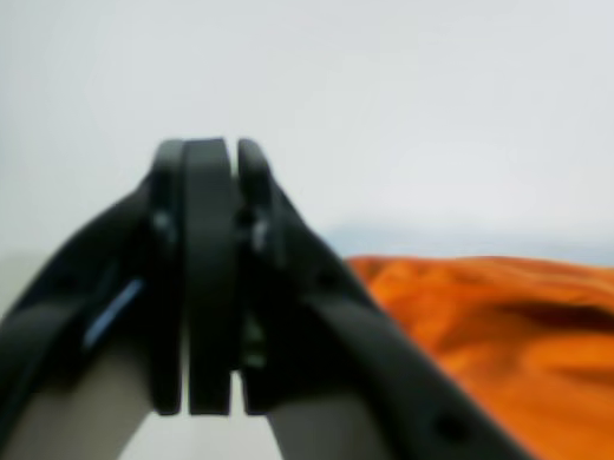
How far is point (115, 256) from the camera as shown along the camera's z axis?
8.7 centimetres

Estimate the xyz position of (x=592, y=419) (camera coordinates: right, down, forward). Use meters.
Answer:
(0.089, 0.060, 0.222)

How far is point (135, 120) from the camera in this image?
0.724ft

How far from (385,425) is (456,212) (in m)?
0.173

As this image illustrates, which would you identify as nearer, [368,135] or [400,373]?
[400,373]

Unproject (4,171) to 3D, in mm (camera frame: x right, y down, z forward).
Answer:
(-106, -21, 212)

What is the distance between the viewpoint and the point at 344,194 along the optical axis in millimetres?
228

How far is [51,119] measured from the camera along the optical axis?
21.7 centimetres

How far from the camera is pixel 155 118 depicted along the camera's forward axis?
222 mm

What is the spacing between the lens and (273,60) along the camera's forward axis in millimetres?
231

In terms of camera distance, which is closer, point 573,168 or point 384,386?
point 384,386

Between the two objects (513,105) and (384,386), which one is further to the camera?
(513,105)

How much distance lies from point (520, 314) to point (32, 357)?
7.32 inches

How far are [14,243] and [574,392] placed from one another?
191 millimetres

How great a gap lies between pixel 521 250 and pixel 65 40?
17.7cm

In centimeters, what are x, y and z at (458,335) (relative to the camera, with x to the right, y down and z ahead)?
(4.8, 3.5, 22.2)

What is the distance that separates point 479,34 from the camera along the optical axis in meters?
0.244

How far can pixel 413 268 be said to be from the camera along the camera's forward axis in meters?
0.220

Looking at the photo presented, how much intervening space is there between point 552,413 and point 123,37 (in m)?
0.193

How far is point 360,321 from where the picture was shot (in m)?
0.081

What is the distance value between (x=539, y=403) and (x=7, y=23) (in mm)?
225
